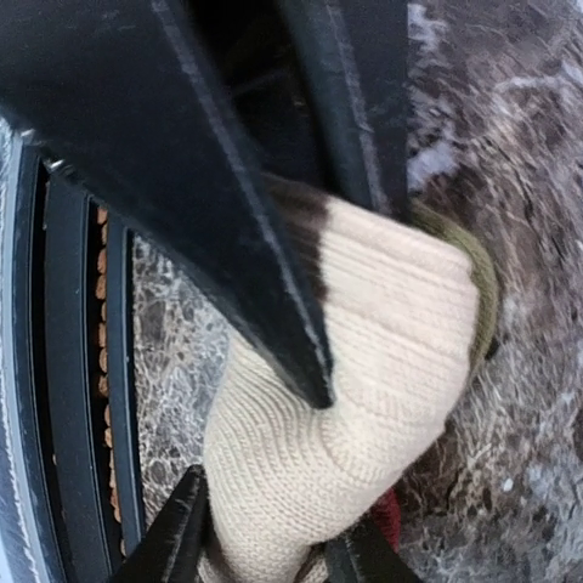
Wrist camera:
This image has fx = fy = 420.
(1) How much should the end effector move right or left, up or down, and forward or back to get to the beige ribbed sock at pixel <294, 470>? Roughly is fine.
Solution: 5 millimeters to the right, then 32 millimeters up, then 16 millimeters back.
